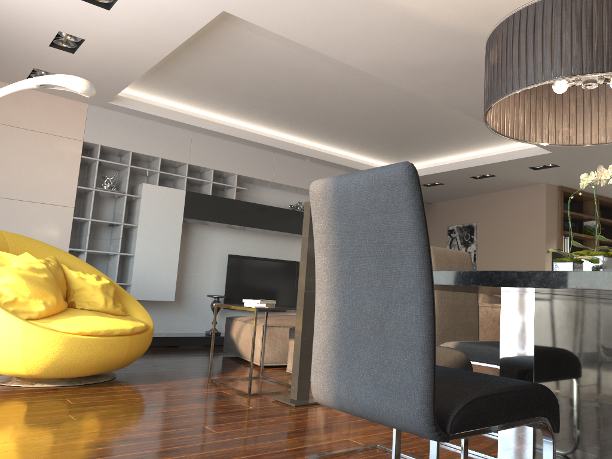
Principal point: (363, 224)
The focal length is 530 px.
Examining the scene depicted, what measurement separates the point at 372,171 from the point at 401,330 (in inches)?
13.8

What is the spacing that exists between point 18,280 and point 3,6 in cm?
191

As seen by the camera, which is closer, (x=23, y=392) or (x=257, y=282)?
(x=23, y=392)

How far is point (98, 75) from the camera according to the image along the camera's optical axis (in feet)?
15.5

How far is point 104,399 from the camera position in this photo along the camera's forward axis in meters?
3.04

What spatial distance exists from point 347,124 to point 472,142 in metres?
1.64

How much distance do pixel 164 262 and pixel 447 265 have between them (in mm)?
4114

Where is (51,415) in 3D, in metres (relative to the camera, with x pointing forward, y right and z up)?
(2.62, -1.56, -0.95)

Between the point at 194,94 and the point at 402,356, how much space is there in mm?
5114

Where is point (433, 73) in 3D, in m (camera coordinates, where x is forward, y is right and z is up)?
(4.28, 0.56, 1.22)

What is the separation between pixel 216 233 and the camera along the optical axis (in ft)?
22.2

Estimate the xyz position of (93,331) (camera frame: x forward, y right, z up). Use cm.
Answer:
(332, -171, -68)

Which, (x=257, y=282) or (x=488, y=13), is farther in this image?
(x=257, y=282)

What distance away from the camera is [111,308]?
13.0ft

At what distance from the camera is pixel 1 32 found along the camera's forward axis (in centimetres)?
399

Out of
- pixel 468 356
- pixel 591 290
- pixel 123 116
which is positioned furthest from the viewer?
pixel 123 116

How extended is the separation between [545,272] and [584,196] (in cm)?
769

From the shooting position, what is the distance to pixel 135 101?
18.4ft

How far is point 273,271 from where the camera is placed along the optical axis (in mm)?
7130

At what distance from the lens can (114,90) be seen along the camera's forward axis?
16.6ft

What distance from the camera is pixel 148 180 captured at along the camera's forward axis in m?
6.15

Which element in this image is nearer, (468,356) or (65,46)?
(468,356)

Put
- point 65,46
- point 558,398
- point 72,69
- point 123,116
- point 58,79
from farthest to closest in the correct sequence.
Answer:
point 123,116, point 72,69, point 65,46, point 58,79, point 558,398
